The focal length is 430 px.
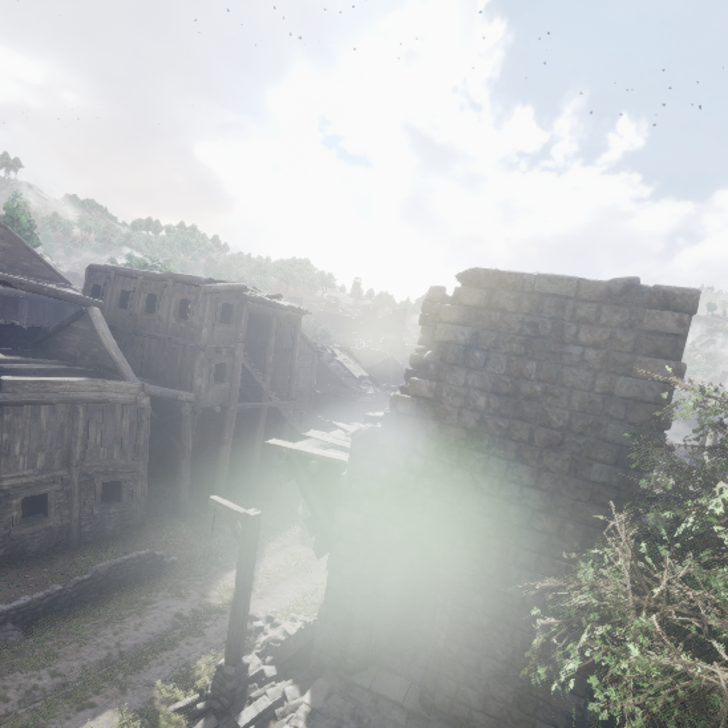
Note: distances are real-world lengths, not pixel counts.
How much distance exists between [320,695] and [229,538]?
29.2 ft

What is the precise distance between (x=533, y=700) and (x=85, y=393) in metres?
15.8

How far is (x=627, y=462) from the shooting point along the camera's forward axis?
7581mm

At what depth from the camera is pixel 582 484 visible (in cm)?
787

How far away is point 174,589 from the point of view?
13541mm

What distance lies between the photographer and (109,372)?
58.0 ft

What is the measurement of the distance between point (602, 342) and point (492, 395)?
2.24 metres

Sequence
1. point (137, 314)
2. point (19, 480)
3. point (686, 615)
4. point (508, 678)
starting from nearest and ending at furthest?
point (686, 615) → point (508, 678) → point (19, 480) → point (137, 314)

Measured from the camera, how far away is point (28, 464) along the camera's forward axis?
45.4 ft

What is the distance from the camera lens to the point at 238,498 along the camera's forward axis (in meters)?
20.7

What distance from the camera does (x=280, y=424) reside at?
27333 millimetres

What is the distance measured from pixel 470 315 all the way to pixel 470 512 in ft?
13.5

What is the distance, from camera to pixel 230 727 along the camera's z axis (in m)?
8.85

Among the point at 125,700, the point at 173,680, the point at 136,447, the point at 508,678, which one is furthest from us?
the point at 136,447

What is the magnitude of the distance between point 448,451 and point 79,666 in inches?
396

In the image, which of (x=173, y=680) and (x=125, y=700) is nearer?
(x=125, y=700)

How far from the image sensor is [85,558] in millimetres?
14034

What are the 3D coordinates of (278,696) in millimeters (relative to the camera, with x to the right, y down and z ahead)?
(-1948, 7641, 9497)

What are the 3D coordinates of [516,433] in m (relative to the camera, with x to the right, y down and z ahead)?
(3.07, 1.42, 8.36)

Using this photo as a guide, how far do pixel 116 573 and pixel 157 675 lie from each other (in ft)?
14.3

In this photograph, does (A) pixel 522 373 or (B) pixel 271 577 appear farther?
(B) pixel 271 577

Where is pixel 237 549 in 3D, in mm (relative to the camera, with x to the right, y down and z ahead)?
(-4987, 7372, 16719)

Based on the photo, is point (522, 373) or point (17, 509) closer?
point (522, 373)
